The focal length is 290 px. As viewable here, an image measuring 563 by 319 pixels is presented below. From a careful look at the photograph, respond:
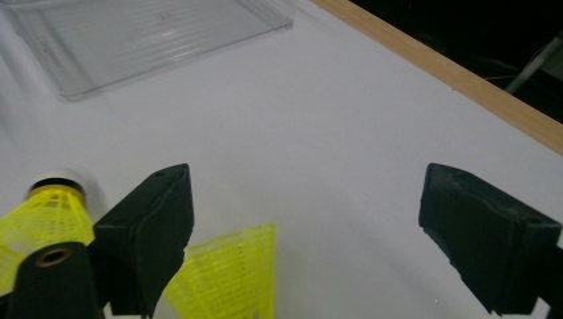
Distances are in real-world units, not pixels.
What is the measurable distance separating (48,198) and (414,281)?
0.21 meters

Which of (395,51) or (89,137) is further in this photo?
(395,51)

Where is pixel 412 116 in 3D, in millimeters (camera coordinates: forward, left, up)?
(274, -125, 41)

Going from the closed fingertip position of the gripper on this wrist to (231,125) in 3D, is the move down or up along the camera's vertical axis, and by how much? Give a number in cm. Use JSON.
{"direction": "up", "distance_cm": 3.4}

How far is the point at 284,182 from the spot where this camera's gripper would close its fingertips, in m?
0.10

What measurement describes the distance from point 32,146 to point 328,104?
23.1 cm

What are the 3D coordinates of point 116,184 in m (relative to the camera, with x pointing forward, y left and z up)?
(0.190, 0.109, -0.016)

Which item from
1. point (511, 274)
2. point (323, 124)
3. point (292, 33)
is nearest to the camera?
point (511, 274)

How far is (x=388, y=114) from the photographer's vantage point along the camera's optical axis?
0.888ft

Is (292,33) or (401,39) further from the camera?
(401,39)

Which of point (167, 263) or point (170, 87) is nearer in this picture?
point (167, 263)

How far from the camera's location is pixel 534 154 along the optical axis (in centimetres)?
26.6

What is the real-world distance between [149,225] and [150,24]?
30.9 centimetres

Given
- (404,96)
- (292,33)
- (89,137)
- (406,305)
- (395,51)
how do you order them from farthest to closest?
1. (395,51)
2. (292,33)
3. (404,96)
4. (89,137)
5. (406,305)

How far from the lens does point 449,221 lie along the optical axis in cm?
8.2

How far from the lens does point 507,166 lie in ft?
0.82

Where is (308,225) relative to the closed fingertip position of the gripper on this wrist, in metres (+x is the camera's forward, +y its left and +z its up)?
(0.079, -0.009, -0.037)

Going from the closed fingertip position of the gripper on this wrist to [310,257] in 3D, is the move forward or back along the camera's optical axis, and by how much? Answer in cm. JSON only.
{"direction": "forward", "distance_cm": 6.6}

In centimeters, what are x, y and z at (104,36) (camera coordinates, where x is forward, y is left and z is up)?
(28.2, 17.4, 12.1)

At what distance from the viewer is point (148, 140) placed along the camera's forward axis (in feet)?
0.70

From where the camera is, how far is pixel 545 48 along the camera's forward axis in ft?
3.96

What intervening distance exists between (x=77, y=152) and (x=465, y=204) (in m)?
0.23

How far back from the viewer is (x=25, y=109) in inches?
8.51

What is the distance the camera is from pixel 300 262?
0.575 ft

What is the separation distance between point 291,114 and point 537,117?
0.30 m

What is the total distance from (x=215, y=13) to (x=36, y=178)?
0.25 meters

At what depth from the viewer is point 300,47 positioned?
320 mm
